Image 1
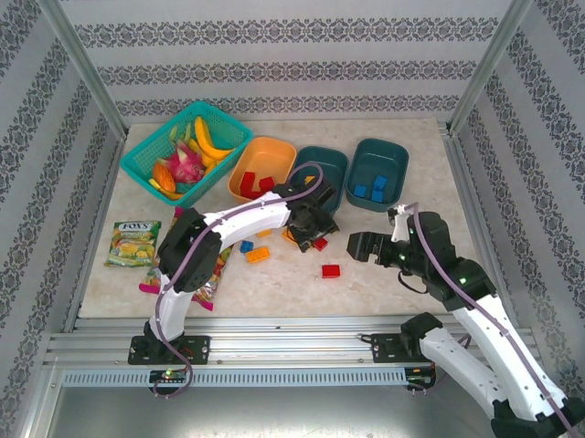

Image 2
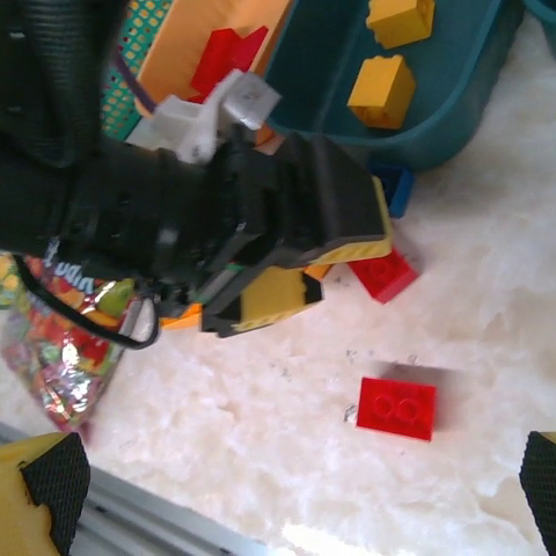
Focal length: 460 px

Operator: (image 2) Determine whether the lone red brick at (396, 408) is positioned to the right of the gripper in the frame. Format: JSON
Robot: {"answer": true}
